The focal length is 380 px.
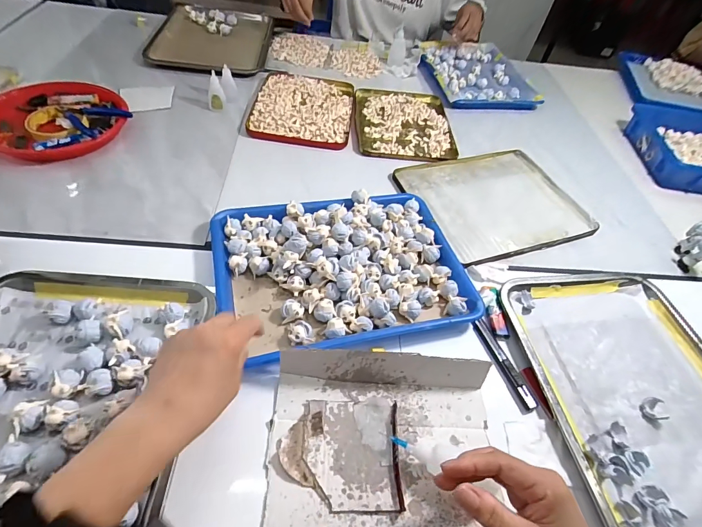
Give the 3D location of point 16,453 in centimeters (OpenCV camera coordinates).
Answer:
(-28.8, 16.4, 32.3)

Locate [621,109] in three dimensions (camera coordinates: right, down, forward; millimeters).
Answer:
(582, -332, 807)

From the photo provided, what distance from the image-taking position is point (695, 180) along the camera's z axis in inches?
25.32

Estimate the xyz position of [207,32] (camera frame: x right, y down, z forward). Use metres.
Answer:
(-0.346, -0.555, 0.903)

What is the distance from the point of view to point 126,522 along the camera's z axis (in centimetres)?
30.9

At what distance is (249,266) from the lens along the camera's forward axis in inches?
19.27

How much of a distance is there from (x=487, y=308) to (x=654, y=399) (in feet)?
0.643

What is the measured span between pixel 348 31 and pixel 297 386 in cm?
103.7

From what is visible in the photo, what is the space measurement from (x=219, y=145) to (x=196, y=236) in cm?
20.8

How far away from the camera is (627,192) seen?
62.8cm

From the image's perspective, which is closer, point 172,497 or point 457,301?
point 172,497

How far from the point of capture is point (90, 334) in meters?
0.401

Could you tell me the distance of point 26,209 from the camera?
20.70 inches

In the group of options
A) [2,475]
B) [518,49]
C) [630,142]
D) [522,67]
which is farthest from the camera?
[518,49]

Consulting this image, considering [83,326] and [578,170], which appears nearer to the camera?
[83,326]

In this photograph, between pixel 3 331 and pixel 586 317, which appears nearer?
pixel 3 331

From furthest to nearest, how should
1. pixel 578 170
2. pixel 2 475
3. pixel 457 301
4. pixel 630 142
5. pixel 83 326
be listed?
pixel 630 142 → pixel 578 170 → pixel 457 301 → pixel 83 326 → pixel 2 475

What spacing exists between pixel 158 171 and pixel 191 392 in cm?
44.3

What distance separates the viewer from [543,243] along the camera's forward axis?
1.874 feet

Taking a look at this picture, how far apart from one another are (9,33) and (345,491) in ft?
3.604

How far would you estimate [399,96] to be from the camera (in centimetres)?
81.6

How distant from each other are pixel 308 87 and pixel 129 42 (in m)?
0.421

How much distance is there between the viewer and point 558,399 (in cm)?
41.6
